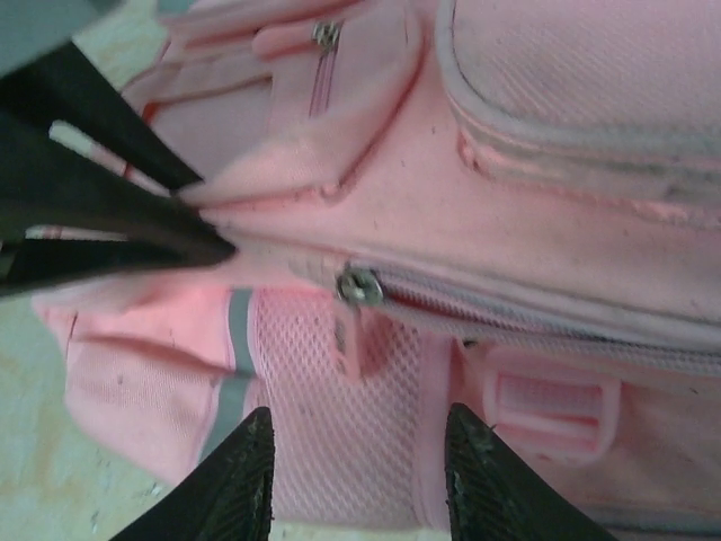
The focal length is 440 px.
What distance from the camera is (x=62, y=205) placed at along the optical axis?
0.322ft

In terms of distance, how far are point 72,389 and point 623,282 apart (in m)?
0.212

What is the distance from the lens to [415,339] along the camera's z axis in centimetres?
13.2

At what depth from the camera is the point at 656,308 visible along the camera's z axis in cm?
10.0

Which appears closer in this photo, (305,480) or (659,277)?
(659,277)

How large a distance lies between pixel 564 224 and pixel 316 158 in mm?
68

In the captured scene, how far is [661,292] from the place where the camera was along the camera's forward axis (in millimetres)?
100

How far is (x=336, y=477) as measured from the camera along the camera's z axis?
0.133 m

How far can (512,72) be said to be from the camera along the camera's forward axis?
0.373 ft

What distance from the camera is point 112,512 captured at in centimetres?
22.7

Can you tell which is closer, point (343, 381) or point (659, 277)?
point (659, 277)

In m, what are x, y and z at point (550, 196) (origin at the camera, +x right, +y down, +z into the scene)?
(0.049, -0.019, 0.114)

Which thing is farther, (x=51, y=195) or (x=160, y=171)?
(x=160, y=171)

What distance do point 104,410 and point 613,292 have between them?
0.190 meters

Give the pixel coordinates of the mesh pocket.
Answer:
[327, 440]

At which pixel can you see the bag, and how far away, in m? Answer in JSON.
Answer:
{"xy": [541, 203], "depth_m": 0.114}

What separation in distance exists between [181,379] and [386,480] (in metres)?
0.085

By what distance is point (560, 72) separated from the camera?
0.366ft

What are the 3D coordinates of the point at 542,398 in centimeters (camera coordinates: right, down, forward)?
(5.0, 3.5, 12.1)
